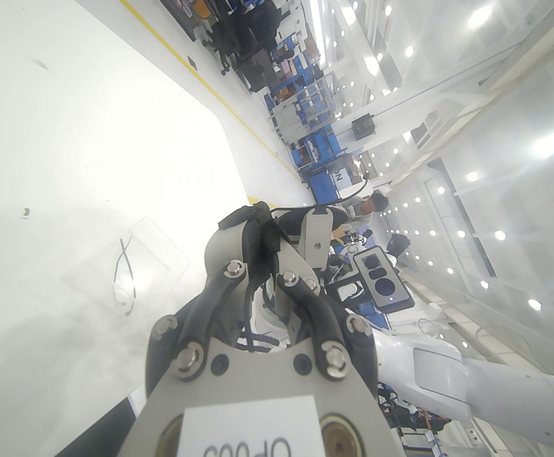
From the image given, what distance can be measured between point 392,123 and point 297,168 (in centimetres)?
259.2

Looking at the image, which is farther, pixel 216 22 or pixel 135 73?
pixel 216 22

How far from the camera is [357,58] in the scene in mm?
4939

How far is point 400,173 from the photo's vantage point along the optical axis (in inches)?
228.45

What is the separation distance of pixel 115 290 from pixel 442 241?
7518mm

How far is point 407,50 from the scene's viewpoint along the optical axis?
435.3 cm

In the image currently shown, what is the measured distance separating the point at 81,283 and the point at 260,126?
412.4cm

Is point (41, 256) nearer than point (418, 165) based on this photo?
Yes

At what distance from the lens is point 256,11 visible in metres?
2.908

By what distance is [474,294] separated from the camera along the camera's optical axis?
495.5cm

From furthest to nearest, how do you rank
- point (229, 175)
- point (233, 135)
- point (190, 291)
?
point (233, 135), point (229, 175), point (190, 291)

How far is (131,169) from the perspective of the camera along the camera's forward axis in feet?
1.013

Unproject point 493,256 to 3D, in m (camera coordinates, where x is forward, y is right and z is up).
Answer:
(4.291, 5.045, -0.651)

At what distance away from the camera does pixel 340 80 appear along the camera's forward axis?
207.42 inches

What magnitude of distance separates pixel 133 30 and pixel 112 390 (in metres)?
2.278

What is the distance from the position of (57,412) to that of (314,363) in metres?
0.248

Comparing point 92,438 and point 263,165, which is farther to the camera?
point 263,165

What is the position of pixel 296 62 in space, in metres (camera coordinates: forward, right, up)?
(4.519, 0.707, 3.864)

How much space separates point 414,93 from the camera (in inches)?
177.93

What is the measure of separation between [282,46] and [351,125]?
2.534 meters

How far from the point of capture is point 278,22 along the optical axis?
10.439 feet

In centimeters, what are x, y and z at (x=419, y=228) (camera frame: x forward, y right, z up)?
(591.8, 468.2, -3.5)

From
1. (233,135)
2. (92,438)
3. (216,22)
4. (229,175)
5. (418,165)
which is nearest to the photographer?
(92,438)
